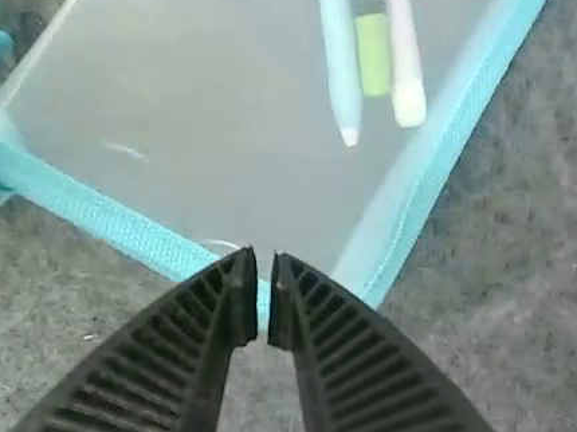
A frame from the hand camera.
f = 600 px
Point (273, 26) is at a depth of 207 mm.
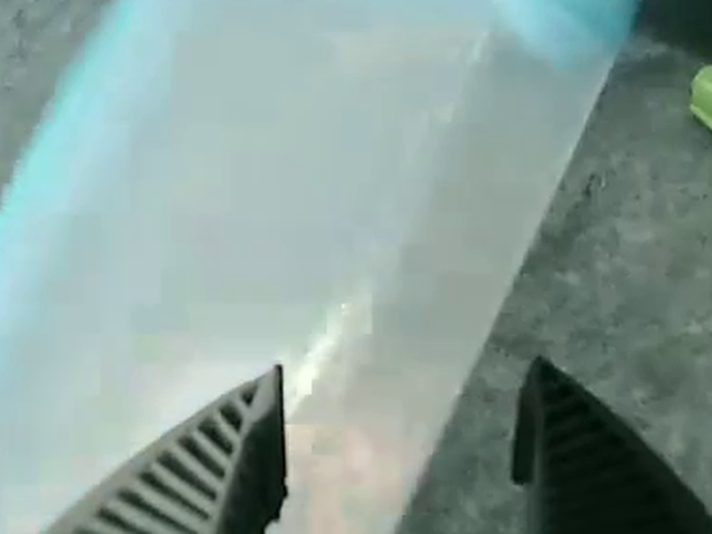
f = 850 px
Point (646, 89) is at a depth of 198 mm.
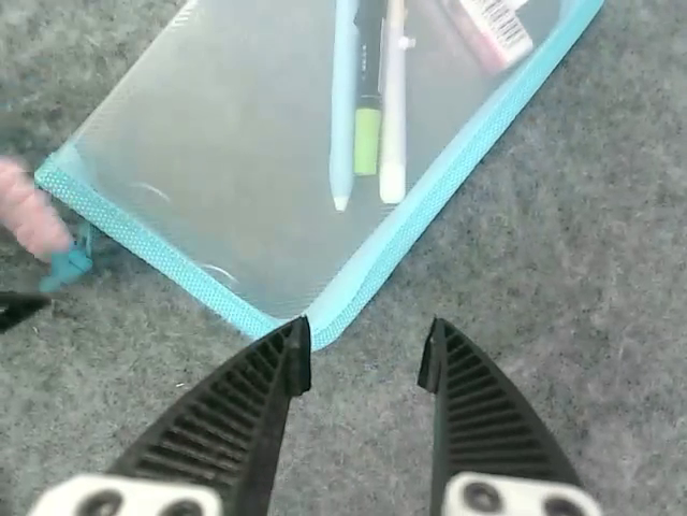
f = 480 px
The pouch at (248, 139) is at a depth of 205 mm.
